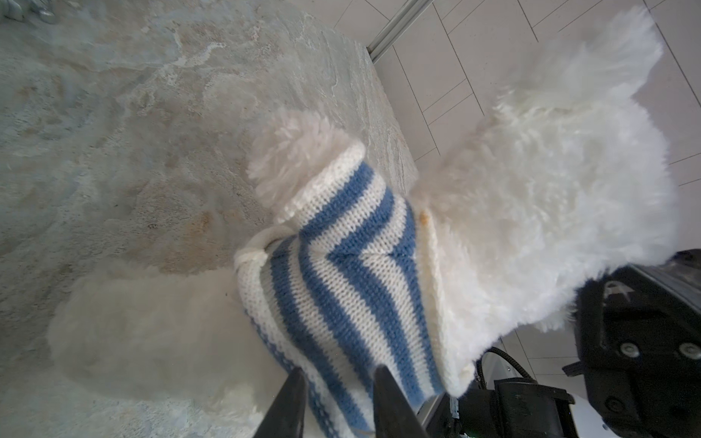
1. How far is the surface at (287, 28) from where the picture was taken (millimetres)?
476
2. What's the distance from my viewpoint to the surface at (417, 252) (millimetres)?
102
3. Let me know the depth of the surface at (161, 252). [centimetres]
21.2
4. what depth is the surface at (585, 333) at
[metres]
0.155
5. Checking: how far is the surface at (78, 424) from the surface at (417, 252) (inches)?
9.1
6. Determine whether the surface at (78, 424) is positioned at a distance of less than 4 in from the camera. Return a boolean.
false
